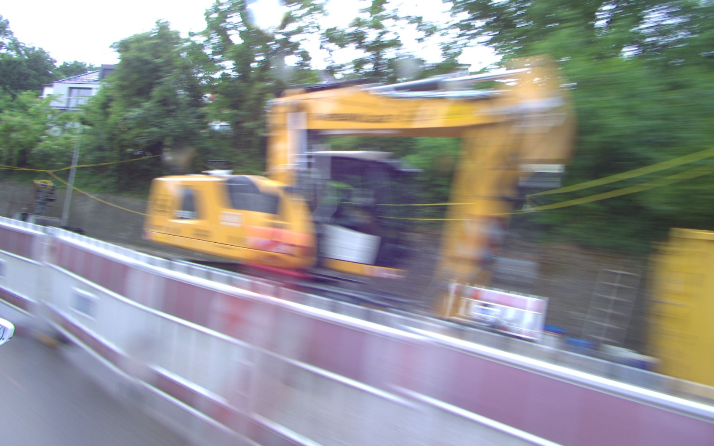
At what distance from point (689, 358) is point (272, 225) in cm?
603

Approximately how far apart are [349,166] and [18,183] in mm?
21033

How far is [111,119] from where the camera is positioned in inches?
582

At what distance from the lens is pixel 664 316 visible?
21.5 feet

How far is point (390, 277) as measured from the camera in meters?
5.89

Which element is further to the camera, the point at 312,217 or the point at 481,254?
the point at 312,217

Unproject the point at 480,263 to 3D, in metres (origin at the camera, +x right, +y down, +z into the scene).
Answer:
(1.31, 0.31, 3.94)

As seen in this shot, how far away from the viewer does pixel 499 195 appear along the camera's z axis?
3.90 meters

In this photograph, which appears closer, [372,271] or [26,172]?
[372,271]

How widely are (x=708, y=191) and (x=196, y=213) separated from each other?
8.82 m

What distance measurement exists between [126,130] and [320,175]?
13385 mm

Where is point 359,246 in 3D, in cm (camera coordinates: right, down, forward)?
(1, 20, 551)

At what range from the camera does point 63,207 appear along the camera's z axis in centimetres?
1706

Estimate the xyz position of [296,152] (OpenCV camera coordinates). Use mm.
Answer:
(-911, -1141, 5420)

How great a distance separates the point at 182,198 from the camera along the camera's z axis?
5.70 metres

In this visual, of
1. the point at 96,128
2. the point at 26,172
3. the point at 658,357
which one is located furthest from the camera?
the point at 26,172

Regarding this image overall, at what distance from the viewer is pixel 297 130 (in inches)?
220

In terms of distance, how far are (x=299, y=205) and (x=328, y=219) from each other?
0.72m

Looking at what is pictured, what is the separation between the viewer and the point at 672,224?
745 cm

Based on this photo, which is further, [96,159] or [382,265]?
[96,159]

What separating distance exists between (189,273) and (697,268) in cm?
702

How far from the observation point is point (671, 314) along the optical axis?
18.2ft

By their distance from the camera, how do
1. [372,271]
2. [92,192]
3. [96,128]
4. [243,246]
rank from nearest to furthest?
[243,246], [372,271], [96,128], [92,192]
